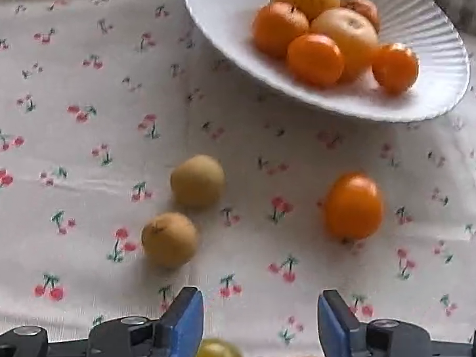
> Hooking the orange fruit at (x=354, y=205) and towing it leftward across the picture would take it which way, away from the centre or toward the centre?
toward the centre
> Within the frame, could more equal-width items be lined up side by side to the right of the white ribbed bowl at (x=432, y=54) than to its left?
no
